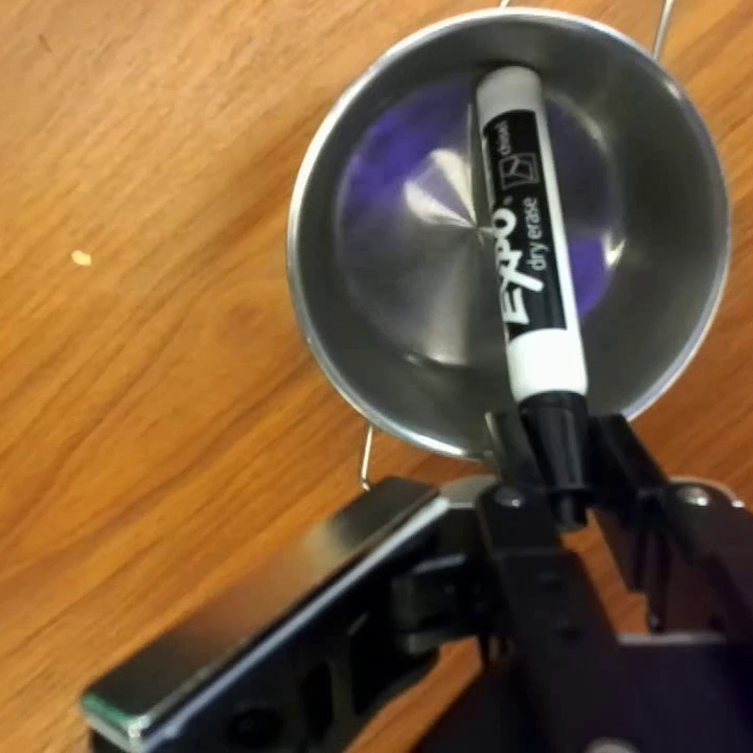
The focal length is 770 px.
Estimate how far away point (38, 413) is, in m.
0.236
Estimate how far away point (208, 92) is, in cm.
21.3
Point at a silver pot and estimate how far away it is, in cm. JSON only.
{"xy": [394, 283], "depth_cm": 20.9}
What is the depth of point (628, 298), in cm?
19.2
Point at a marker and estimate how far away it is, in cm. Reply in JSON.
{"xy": [539, 306], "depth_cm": 16.8}
